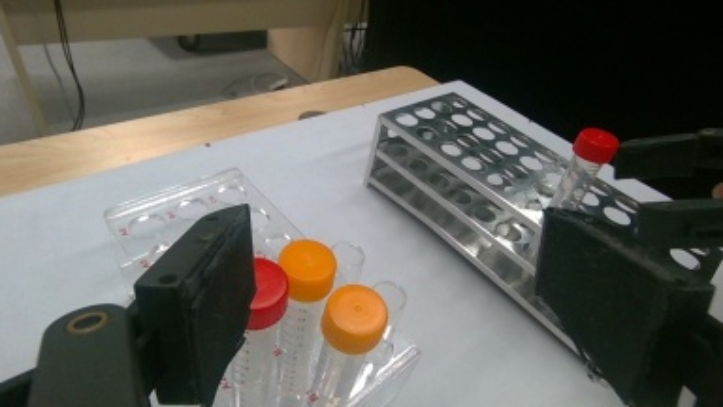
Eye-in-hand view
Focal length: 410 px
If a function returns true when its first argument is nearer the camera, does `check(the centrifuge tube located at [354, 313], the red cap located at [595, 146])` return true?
Yes
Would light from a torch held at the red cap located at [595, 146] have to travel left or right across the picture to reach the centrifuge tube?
Left
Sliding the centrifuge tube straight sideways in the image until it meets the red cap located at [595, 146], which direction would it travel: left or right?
Right
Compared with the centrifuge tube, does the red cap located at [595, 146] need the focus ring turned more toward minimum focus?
No
